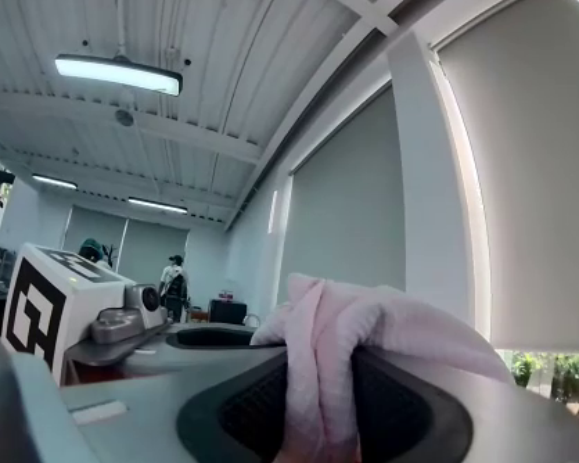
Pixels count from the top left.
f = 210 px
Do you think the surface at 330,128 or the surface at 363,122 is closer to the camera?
The surface at 363,122
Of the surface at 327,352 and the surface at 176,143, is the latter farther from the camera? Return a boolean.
True
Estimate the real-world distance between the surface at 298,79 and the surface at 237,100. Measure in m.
0.62 m
